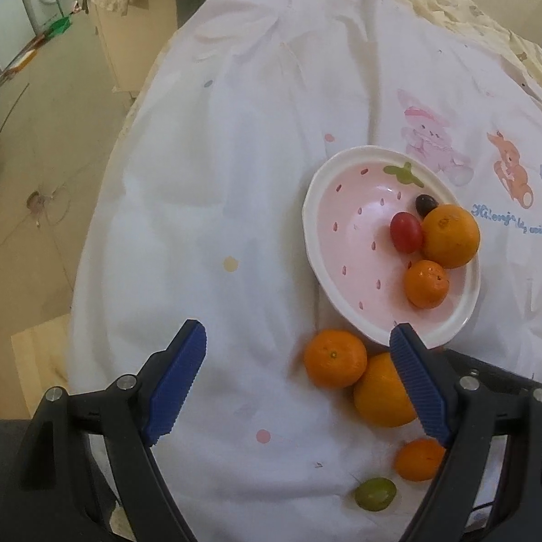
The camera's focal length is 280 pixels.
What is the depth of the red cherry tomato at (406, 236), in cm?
25.5
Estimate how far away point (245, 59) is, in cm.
26.7
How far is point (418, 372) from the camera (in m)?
0.082
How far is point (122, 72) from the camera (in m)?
0.606
